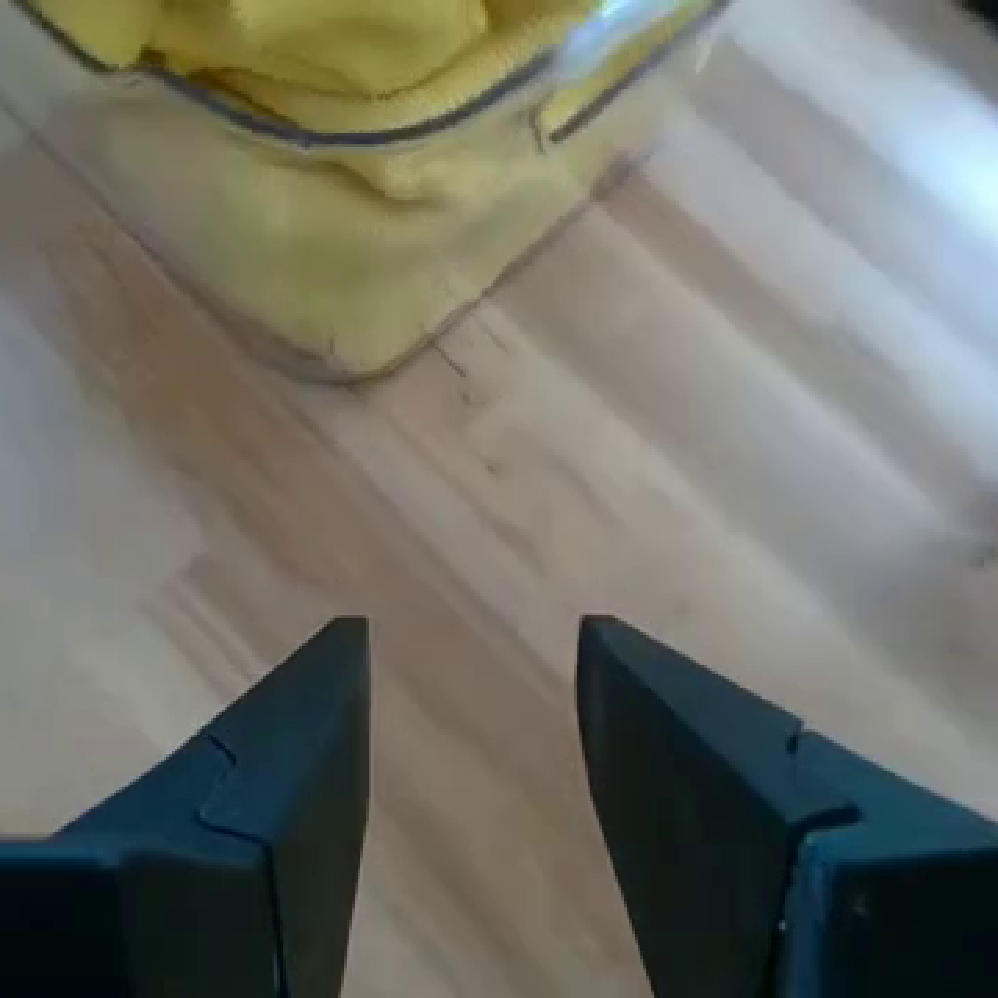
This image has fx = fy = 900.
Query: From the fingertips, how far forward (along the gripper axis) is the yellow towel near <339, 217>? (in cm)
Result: 10.5
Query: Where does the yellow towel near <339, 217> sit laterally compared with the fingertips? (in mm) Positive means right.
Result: -24
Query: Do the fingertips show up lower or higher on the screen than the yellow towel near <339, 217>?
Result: lower
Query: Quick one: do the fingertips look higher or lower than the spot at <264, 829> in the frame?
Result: higher
